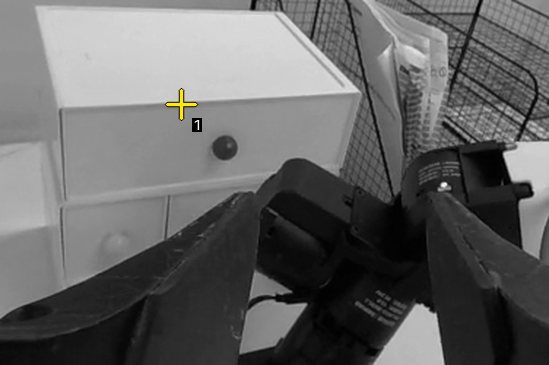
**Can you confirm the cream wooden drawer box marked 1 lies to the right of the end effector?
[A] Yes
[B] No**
B

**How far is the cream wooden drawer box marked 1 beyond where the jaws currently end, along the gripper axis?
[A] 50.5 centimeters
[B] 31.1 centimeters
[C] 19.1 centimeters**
C

